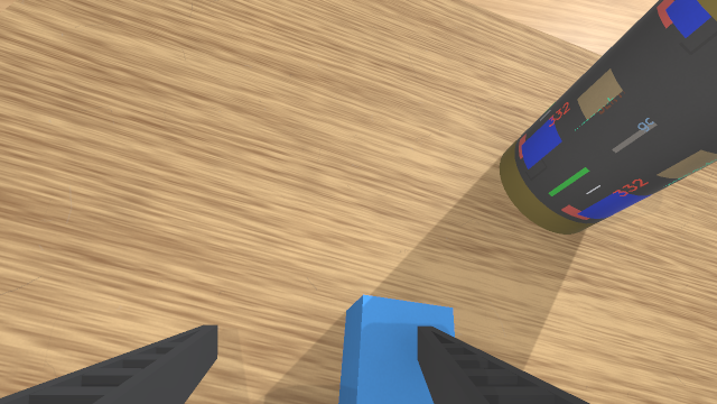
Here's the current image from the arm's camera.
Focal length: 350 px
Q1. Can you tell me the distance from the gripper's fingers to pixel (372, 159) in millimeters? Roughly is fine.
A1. 104 mm.

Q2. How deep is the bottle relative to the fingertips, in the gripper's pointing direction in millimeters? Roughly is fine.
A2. 21 mm.

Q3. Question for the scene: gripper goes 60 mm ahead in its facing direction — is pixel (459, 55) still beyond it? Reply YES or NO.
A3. YES.

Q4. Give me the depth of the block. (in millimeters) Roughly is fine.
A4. 120 mm.

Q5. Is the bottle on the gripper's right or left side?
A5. Right.

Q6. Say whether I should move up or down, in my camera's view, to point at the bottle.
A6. Up.

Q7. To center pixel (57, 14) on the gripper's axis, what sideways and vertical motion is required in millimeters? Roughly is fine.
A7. 143 mm left and 147 mm up.

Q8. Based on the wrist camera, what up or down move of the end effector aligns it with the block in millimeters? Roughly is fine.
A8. 3 mm down.

